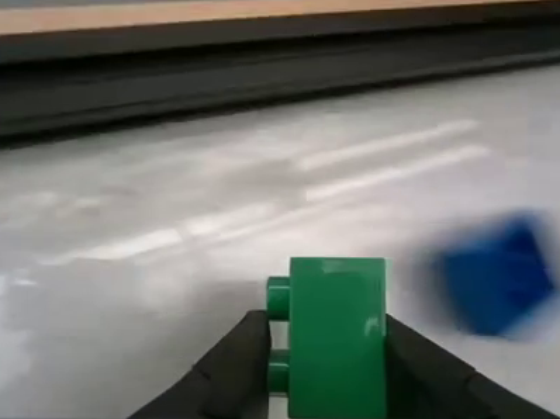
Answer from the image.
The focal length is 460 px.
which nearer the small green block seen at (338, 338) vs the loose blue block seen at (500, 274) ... the small green block
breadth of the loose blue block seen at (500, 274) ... 3.5 centimetres
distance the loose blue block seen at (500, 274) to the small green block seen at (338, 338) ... 8.4 centimetres
